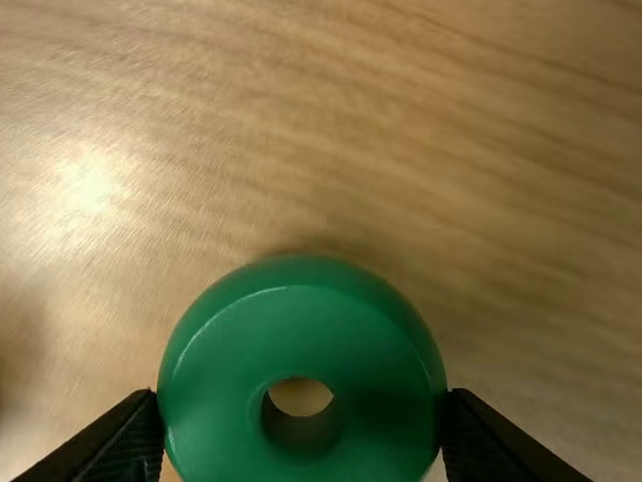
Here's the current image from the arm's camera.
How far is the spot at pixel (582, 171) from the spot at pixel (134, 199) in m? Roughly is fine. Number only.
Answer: 0.10
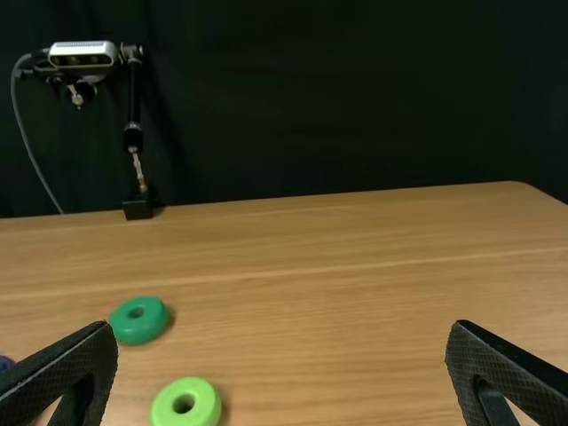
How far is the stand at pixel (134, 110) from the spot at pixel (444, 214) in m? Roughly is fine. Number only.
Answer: 0.56
